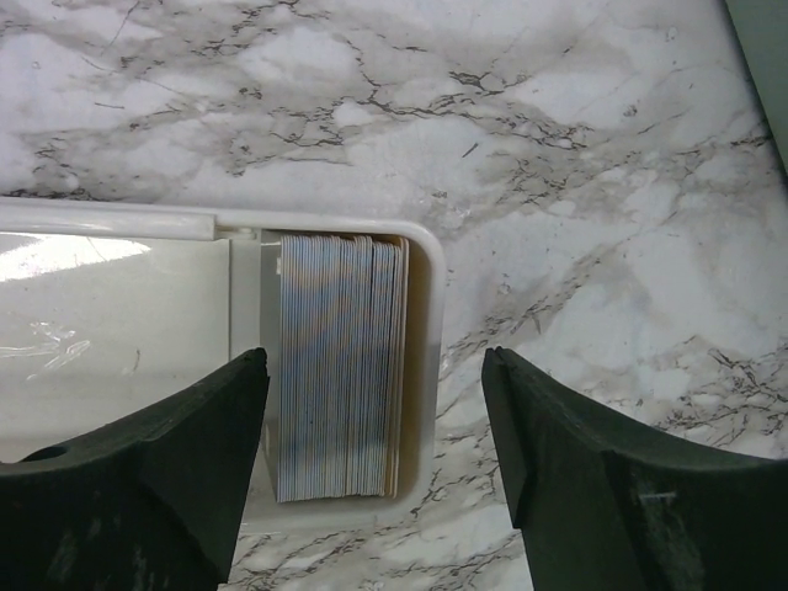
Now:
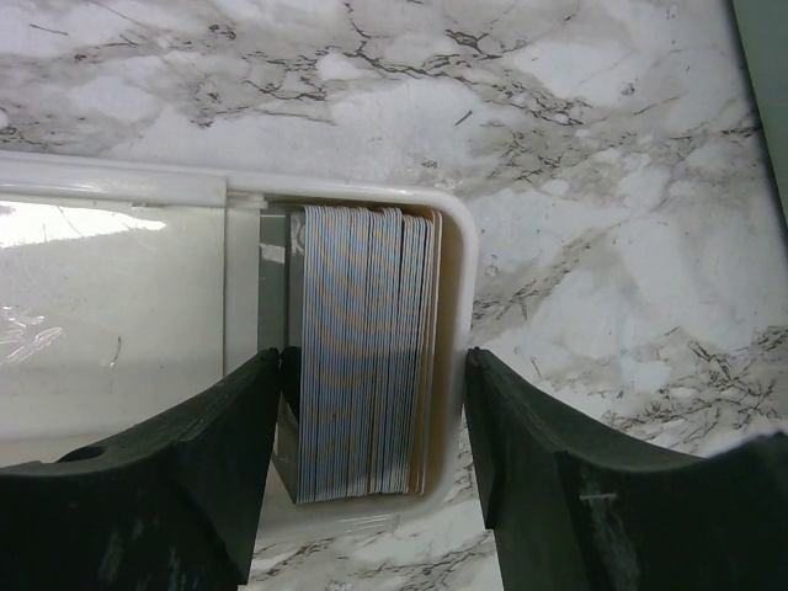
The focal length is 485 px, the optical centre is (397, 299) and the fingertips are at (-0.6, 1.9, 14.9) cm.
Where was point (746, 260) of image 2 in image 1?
[766, 266]
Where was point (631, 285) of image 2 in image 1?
[644, 296]
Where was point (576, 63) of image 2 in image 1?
[577, 91]
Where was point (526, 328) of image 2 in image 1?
[540, 341]
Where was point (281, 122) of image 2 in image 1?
[303, 166]
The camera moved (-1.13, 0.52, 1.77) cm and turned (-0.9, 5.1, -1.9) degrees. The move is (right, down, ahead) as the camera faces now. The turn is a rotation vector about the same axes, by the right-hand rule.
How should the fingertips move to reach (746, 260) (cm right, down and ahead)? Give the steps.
Same point in image 1: (766, 266)
Lens distortion: small
Corrected for the turn = (766, 266) rotated by (0.9, -5.1, 1.9) degrees = (703, 271)
Disparity in x = 703 - 746 = -43 px
Pixels from centre = 703 - 397 = 306 px
Depth = (focal length * move right - pixels from centre * move ahead) / disparity = (485 * (-1.13) - 306 * 1.77) / (-43) = (-548.05 - 541.62) / (-43) = -1089.67 / (-43) = 25.3 cm
Right of the camera ~ 18.5 cm
Down from the camera ~ -2.1 cm
Offset = (right, down, depth) - fingertips = (18.5, -2.1, 25.3) - (-0.6, 1.9, 14.9) = (19.1, -4.0, 10.4) cm
If I closed now, would that point be between the fingertips? no
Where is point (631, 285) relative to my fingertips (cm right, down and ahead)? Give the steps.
Same point in image 1: (644, 296)
Lens distortion: small
Corrected for the turn = (644, 296) rotated by (0.9, -5.1, 1.9) degrees = (592, 296)
Disparity in x = 592 - 631 = -39 px
Pixels from centre = 592 - 397 = 195 px
Depth = (focal length * move right - pixels from centre * move ahead) / disparity = (485 * (-1.13) - 195 * 1.77) / (-39) = (-548.05 - 345.15) / (-39) = -893.2 / (-39) = 22.9 cm
Right of the camera = (x - centre x) * depth / focal length = (631 - 397) * 22.9 / 485 = 11.0 cm
Down from the camera = (y - centre y) * depth / focal length = (285 - 299) * 22.9 / 485 = -0.7 cm
Offset = (right, down, depth) - fingertips = (11.0, -0.7, 22.9) - (-0.6, 1.9, 14.9) = (11.6, -2.6, 8.0) cm
If I closed now, would that point be between the fingertips? no
